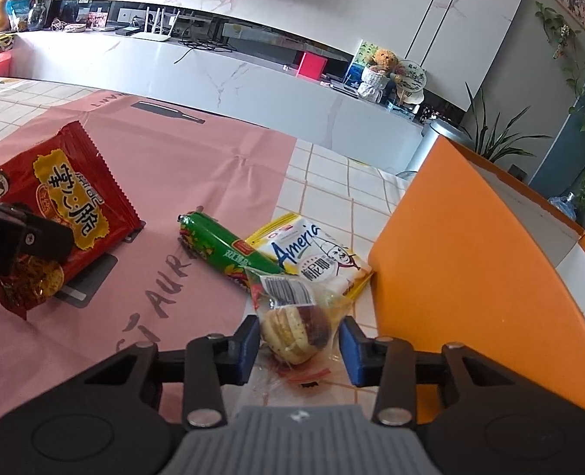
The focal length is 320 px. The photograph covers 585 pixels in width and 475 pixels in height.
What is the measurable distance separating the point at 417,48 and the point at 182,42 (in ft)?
4.007

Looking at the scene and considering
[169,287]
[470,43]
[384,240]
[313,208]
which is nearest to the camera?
[169,287]

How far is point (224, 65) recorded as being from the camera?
4.454 ft

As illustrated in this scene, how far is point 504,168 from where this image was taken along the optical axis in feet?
6.052

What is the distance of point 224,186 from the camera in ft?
0.883

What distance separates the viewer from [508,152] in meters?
1.443

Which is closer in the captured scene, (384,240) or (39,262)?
(39,262)

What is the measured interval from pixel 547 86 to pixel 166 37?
7.460 ft

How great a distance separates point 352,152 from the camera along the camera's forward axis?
62.85 inches

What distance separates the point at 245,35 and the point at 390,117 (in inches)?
35.41

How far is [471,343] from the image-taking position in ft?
0.382

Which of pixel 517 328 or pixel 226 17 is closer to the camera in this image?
pixel 517 328

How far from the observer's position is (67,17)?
1322 millimetres

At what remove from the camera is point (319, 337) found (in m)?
0.130

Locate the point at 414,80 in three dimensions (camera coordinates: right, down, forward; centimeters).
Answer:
(64.3, -84.5, 150.3)

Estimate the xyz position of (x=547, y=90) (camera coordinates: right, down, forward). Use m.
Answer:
(1.623, -0.967, 1.445)

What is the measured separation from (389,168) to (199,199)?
1543mm

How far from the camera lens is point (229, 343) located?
0.102 meters

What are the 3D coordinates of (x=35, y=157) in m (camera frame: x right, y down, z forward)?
(-0.137, -0.044, 0.129)

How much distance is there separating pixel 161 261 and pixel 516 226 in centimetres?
18.8

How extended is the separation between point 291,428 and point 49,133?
1.127ft

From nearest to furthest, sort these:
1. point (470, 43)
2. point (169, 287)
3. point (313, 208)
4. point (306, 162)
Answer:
point (169, 287), point (313, 208), point (306, 162), point (470, 43)

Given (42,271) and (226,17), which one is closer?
(42,271)
